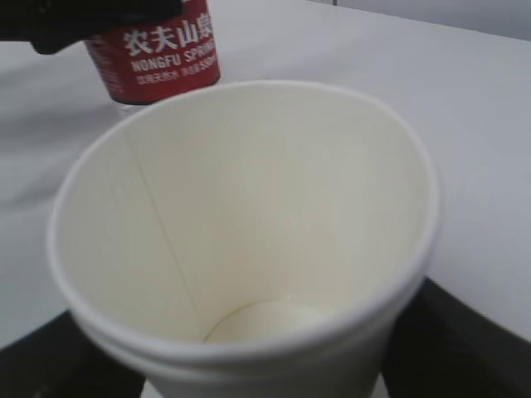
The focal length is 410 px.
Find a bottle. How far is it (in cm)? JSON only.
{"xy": [148, 62], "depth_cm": 21.2}
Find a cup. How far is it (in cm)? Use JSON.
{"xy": [242, 234], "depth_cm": 13.4}
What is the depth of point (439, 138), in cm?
23.7
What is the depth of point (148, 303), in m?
0.099
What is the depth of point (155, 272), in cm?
10.6
